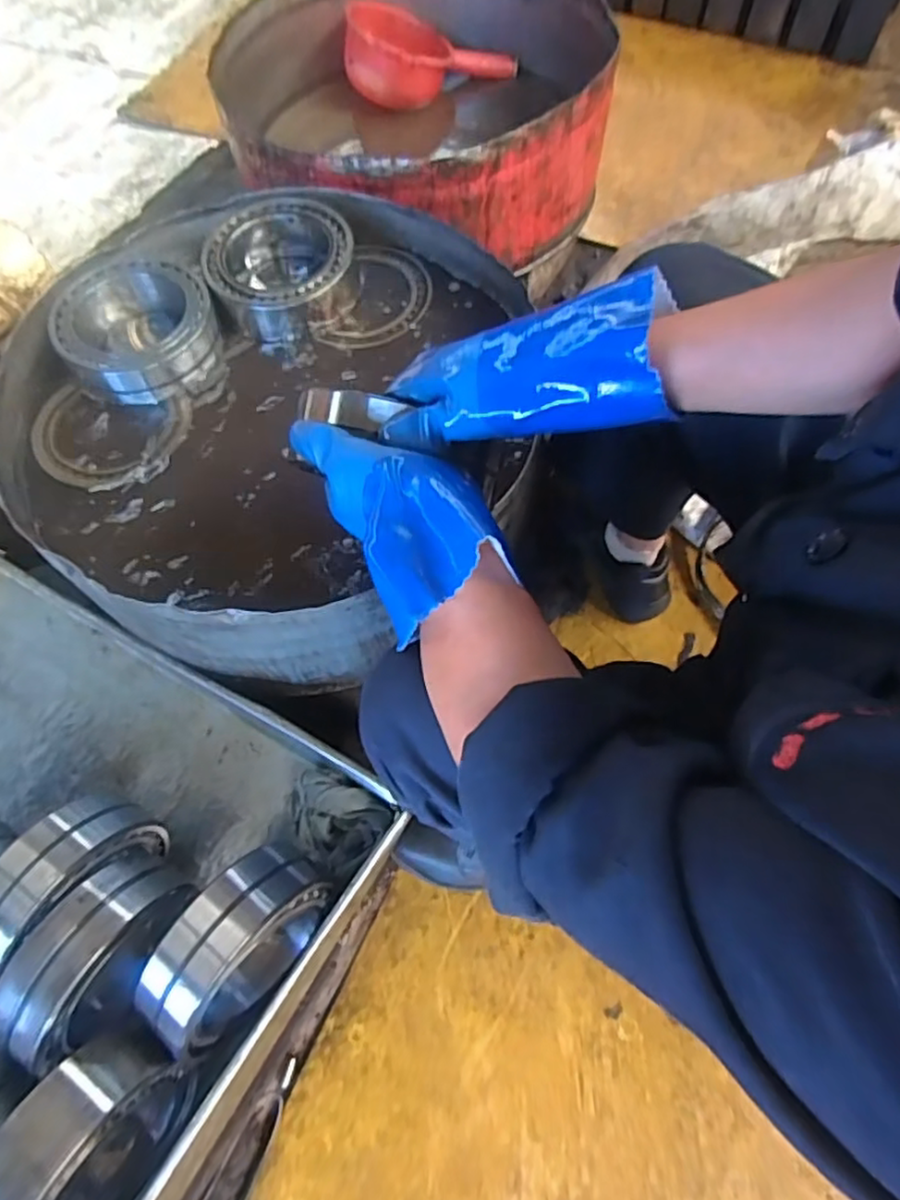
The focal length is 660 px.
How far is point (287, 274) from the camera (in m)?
0.742
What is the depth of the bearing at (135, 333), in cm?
74.6
